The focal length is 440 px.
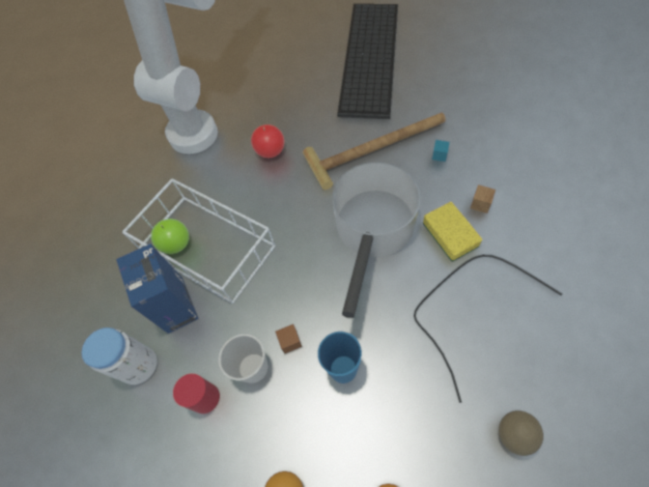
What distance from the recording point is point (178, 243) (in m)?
0.894

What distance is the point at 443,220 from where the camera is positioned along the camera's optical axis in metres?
0.876

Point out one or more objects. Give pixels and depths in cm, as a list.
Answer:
- cube (440, 151): 96.0 cm
- ball (521, 433): 64.9 cm
- jar (119, 356): 71.0 cm
- cup (243, 358): 80.9 cm

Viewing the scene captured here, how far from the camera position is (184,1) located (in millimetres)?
845

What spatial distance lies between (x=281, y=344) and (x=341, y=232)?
0.247 meters

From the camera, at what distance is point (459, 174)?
0.965 meters

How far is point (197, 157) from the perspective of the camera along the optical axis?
1056 millimetres

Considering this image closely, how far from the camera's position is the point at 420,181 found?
96.5cm

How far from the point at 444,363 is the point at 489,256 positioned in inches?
9.31

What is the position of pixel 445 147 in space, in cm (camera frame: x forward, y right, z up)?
(96.4, 27.1, 21.4)

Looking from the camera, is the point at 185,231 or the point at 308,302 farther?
the point at 185,231

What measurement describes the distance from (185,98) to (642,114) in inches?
41.16

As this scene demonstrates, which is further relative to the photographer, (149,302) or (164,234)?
(164,234)

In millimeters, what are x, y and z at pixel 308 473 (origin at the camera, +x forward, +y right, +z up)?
(712, -25, -372)

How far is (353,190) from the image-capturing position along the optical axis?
0.940m

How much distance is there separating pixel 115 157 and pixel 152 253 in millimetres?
438

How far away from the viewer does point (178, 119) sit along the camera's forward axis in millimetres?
993
